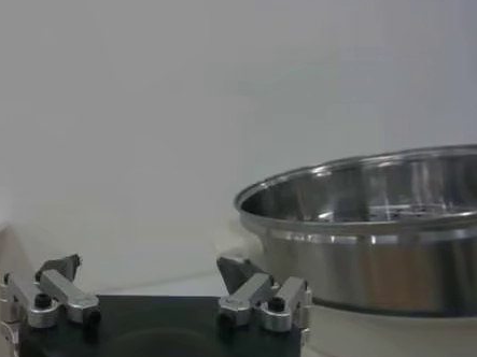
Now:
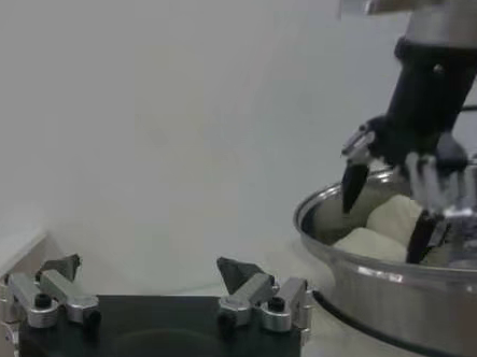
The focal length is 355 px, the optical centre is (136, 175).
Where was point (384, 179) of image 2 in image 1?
[318, 173]
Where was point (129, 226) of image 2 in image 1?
[90, 220]
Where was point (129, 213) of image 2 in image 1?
[90, 207]
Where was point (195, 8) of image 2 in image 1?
[161, 13]
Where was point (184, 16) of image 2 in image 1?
[150, 20]
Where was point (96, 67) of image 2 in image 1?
[64, 63]
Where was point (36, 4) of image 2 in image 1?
out of view
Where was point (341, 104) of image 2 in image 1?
[291, 111]
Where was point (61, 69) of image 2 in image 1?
[31, 63]
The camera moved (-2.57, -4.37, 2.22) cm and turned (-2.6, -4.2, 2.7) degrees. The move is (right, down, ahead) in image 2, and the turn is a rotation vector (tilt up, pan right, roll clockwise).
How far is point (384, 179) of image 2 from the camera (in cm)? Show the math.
Match in image 1: (318, 173)
Lens distortion: small
Corrected for the turn = (318, 173) rotated by (2.6, 4.2, -2.7) degrees = (352, 147)
Parallax in x = 352 - 384 = -32 px
Pixels from centre = 352 - 136 = 216 px
Depth = (focal length · move right - pixels from centre · move ahead) / parallax = (355 · (-2.57) - 216 · 2.22) / (-32) = (-912.35 - 479.52) / (-32) = -1391.87 / (-32) = 43.5 cm
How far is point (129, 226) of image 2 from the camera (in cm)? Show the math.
Match in image 1: (90, 220)
Lens distortion: small
Corrected for the turn = (90, 220) rotated by (2.6, 4.2, -2.7) degrees = (118, 205)
Parallax in y = 205 - 226 = -21 px
Pixels from centre = 205 - 175 = 30 px
Depth = (focal length · move down - pixels from centre · move ahead) / parallax = (355 · (-4.37) - 30 · 2.22) / (-21) = (-1551.35 - 66.6) / (-21) = -1617.95 / (-21) = 77.0 cm
